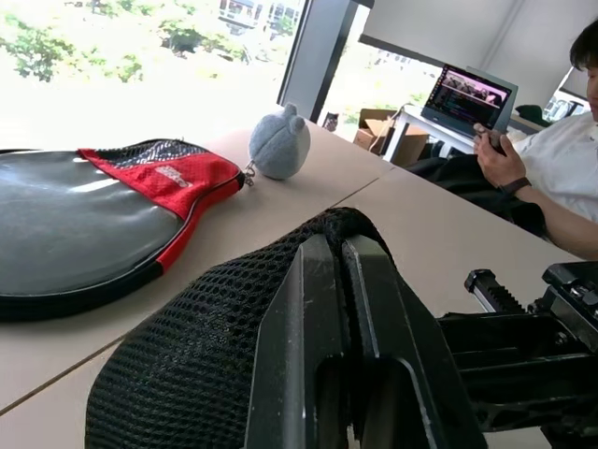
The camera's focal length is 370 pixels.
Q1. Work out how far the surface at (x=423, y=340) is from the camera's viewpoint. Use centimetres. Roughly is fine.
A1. 6 centimetres

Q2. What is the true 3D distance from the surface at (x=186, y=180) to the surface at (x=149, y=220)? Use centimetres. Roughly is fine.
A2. 7 centimetres

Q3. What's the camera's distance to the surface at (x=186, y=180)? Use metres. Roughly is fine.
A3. 0.34 metres

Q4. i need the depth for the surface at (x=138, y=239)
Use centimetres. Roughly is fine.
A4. 27 centimetres

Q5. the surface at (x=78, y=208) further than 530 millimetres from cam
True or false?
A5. False

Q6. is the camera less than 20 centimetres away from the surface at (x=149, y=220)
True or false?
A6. False

